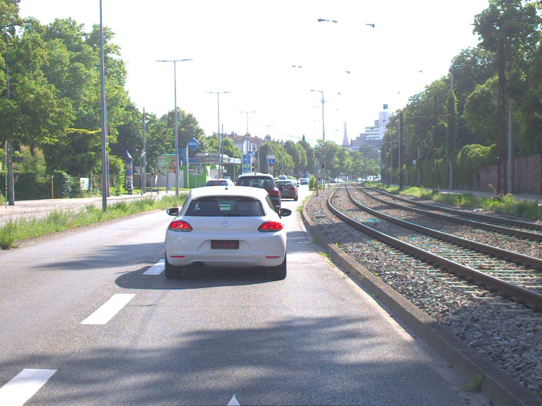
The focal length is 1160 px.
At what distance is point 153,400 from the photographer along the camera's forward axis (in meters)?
7.61

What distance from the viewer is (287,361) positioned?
929 cm

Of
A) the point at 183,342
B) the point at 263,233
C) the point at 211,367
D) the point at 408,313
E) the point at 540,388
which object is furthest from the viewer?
the point at 263,233

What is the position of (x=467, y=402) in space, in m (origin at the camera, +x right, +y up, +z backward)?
(1.27, -1.28, -7.50)

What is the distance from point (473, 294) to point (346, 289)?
2.30 m

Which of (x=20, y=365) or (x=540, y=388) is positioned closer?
(x=540, y=388)

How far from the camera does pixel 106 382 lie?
8179mm

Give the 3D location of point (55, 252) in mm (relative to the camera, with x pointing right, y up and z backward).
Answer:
(-3987, -921, -21468)

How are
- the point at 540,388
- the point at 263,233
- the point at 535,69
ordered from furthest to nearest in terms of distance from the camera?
the point at 535,69 > the point at 263,233 > the point at 540,388

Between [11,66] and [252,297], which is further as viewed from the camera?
[11,66]

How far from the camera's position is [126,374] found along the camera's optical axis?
28.2ft

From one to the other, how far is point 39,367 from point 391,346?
303 centimetres

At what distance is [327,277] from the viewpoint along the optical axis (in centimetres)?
1676

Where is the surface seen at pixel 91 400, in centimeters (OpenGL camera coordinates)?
(-118, -129, -765)

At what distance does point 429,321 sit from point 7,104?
6661 cm

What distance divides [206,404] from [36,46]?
74.6 m

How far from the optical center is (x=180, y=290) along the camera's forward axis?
14691mm

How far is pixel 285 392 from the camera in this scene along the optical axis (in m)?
7.91

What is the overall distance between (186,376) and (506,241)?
1536 centimetres

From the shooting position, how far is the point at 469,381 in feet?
27.0

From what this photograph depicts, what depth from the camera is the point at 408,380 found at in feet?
27.3

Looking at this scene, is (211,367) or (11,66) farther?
(11,66)

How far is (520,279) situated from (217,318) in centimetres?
503
